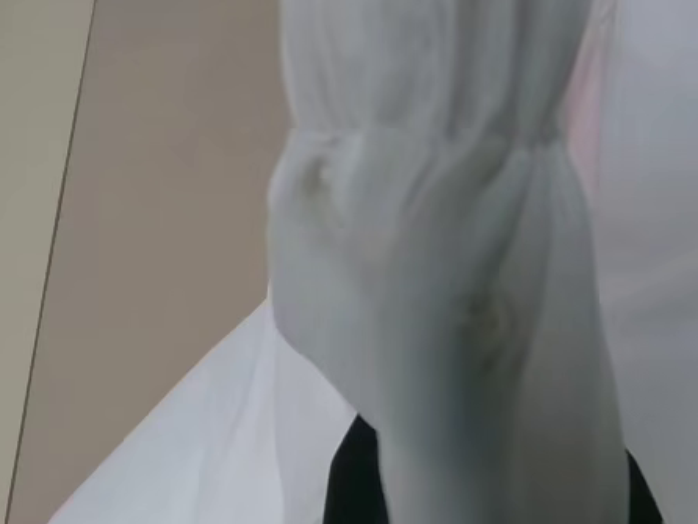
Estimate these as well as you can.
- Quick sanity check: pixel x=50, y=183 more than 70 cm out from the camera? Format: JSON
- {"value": false}
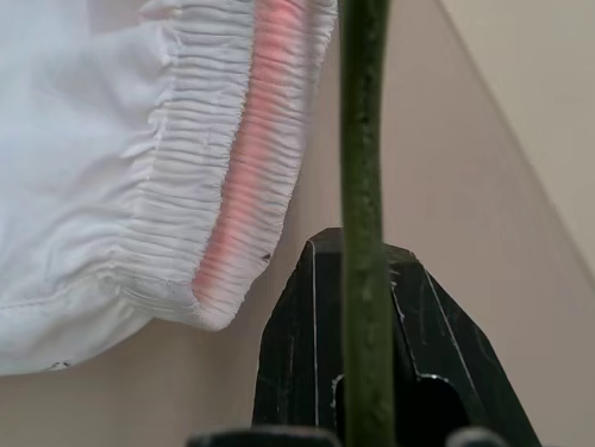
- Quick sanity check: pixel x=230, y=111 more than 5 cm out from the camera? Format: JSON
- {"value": true}
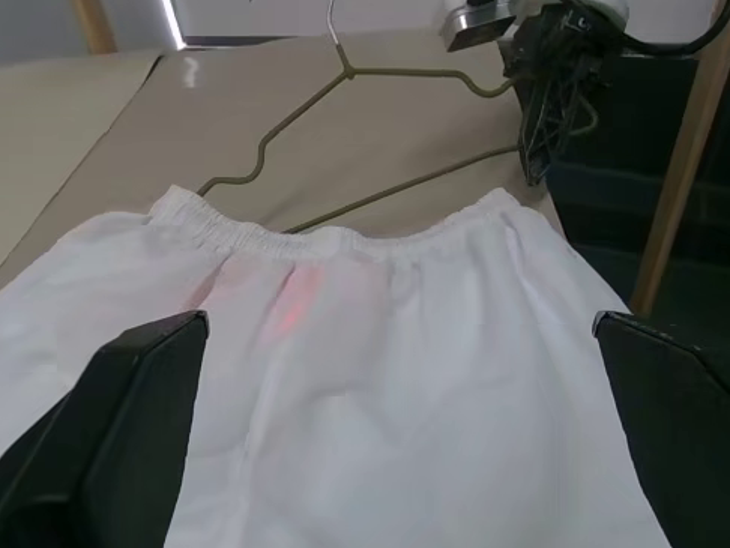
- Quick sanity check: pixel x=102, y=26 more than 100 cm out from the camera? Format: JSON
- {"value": false}
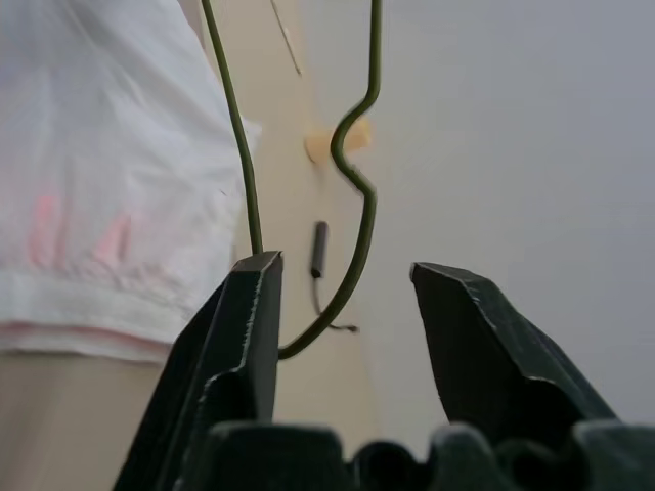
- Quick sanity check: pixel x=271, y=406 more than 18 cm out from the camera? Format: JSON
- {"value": false}
